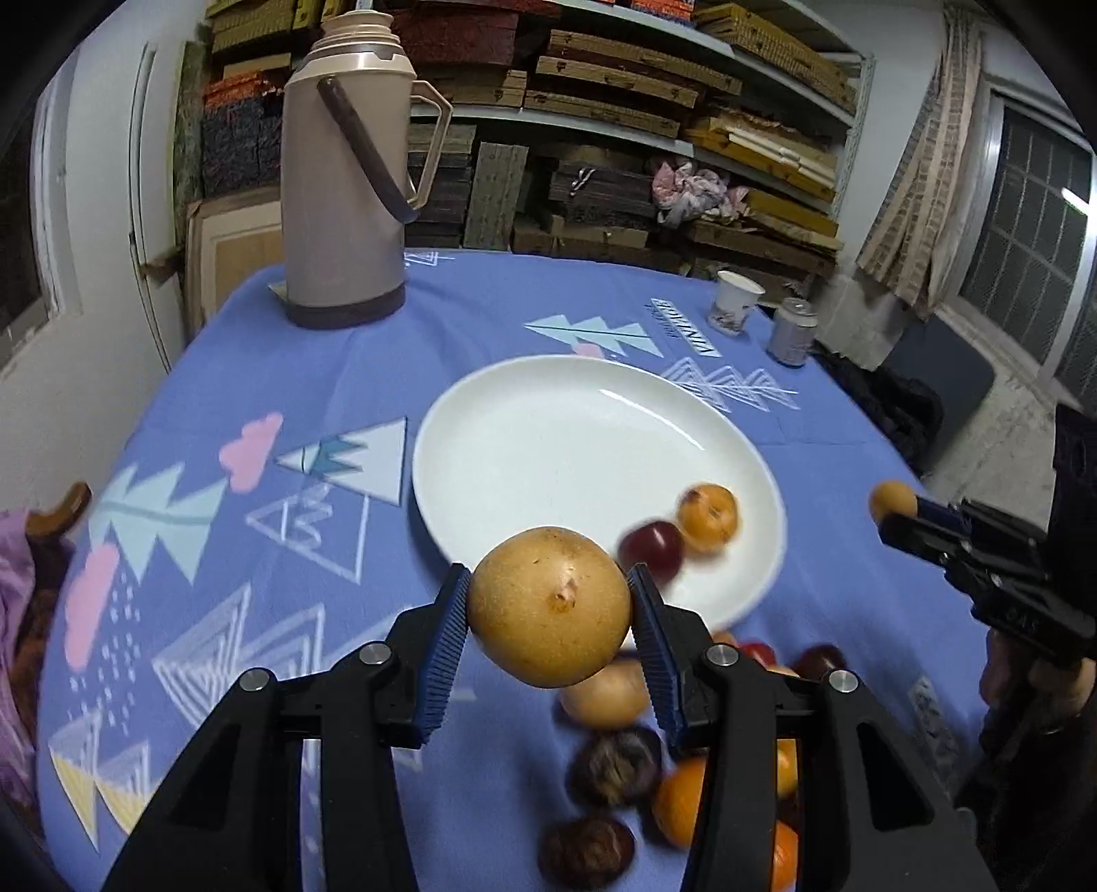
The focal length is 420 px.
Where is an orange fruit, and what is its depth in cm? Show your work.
Pixel: (708, 517)
Opposite edges: (708, 483), (708, 556)
Size in the image = 556 − 483 = 73 px
True size ≈ 4.7 cm
Depth = focal length × true size ÷ size in the image = 420 × 4.7 ÷ 73 = 27.0 cm
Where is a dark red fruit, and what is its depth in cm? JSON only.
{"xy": [652, 547], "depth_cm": 22.3}
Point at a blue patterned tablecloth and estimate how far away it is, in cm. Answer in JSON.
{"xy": [275, 357], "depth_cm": 36.5}
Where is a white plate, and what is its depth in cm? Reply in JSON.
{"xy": [549, 440], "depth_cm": 32.6}
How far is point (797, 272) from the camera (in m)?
1.425
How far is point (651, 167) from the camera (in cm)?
121.9
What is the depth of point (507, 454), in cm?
30.7
